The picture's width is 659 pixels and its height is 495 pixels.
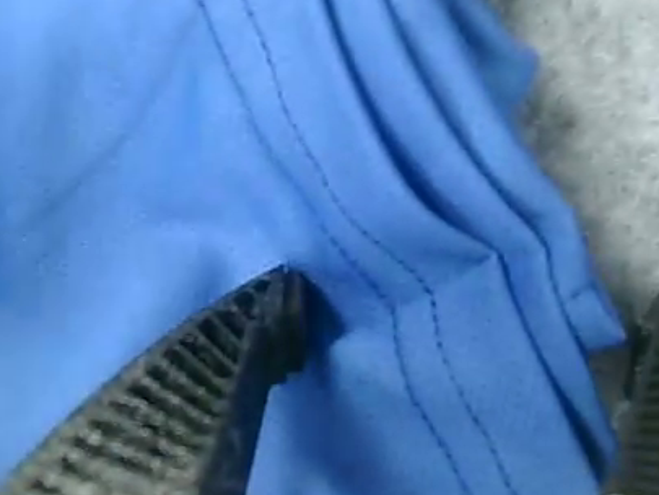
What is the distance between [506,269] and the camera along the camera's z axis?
0.117 metres

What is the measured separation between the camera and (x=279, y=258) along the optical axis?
134 millimetres

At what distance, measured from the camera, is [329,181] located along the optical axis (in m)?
0.122

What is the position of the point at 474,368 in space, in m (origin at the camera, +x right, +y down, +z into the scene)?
(0.023, 0.019, 0.120)

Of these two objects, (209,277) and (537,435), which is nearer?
(537,435)

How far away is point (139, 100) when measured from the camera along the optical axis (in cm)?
14.0

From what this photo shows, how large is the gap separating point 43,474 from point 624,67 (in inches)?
3.98

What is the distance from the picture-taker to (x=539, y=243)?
113 mm

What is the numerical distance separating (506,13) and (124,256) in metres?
0.086

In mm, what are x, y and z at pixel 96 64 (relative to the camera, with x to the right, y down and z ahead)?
(-44, -35, 140)

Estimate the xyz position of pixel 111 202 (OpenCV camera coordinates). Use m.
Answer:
(-0.043, -0.009, 0.148)

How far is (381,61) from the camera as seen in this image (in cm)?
11.5

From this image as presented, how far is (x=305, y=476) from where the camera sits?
0.135 metres

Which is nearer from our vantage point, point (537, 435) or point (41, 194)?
point (537, 435)

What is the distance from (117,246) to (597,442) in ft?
0.310

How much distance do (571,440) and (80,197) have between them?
10.2 cm

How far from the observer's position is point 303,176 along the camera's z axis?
124 millimetres

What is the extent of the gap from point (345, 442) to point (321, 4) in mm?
74

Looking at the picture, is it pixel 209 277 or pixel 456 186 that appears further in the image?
pixel 209 277

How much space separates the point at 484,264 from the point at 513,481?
34 mm

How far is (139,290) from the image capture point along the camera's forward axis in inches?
5.79
